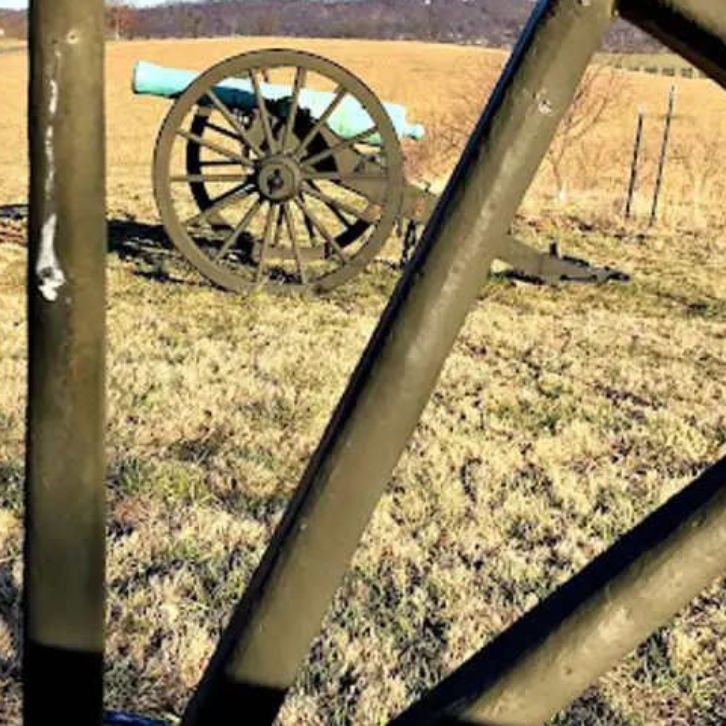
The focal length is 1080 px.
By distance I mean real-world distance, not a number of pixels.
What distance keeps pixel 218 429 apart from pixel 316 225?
3.39 metres

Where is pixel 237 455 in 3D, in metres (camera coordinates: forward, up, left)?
(4.28, -0.36, 0.50)

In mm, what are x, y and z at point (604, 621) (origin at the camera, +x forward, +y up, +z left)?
(876, -205, -192)

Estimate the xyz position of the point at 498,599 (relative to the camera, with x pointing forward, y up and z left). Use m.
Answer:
(3.22, -0.69, -0.40)

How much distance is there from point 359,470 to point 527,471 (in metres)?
3.54

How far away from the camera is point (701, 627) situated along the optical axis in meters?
3.15

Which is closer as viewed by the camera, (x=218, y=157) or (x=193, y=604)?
(x=193, y=604)

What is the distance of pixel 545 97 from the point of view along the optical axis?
2.60 ft

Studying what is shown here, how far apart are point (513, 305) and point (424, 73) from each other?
3425 centimetres

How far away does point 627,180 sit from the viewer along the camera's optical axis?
693 inches

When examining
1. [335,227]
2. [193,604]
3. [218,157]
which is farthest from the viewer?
[218,157]

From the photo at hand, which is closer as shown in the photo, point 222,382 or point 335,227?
point 222,382

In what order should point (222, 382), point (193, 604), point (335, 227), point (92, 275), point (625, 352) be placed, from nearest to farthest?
point (92, 275) < point (193, 604) < point (222, 382) < point (625, 352) < point (335, 227)

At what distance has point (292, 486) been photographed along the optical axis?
13.0 feet

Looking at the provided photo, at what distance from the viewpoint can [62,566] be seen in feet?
2.89

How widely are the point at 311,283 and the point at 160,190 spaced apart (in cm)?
124

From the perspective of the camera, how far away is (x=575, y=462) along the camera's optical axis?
445 centimetres

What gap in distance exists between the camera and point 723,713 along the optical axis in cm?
276

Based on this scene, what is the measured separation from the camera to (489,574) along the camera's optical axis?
3387 mm

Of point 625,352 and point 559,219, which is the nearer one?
point 625,352

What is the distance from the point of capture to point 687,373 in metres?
6.03

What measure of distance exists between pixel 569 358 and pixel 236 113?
3.54 meters

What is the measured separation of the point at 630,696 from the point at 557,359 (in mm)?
3532
